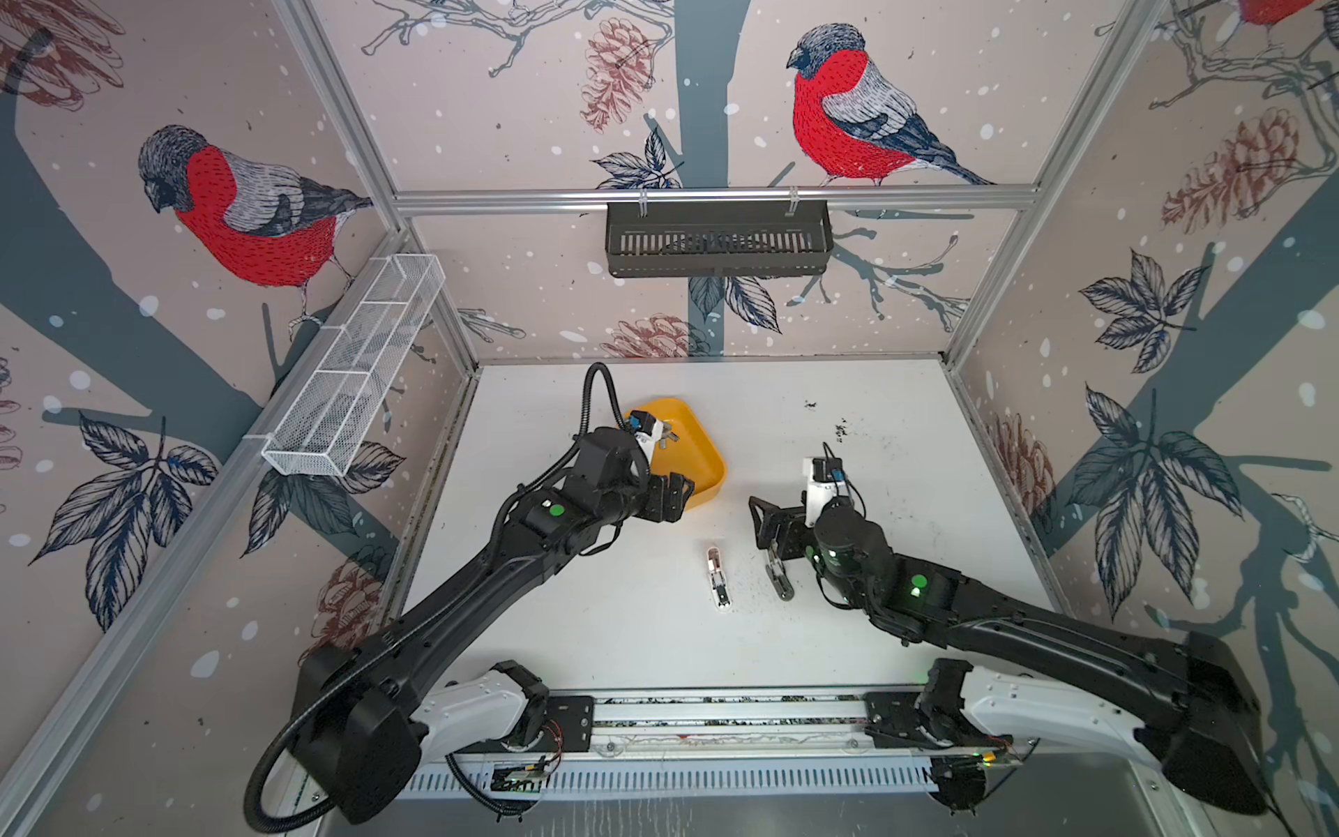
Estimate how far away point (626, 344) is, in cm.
125.4
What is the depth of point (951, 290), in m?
1.130
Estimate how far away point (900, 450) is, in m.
1.064
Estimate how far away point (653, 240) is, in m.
0.952
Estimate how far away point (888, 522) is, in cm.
96.1
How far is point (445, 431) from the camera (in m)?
1.172
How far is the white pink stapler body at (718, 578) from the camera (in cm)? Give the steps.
Physical size ≈ 10.3 cm
Endpoints: (709, 548), (727, 609)
Apparent size = sqrt((727 - 709)^2 + (609 - 548)^2) = 64 px
Focal length ≈ 510 px
Depth = focal length * physical size / apparent size = 510 * 10.3 / 64 = 82.1 cm
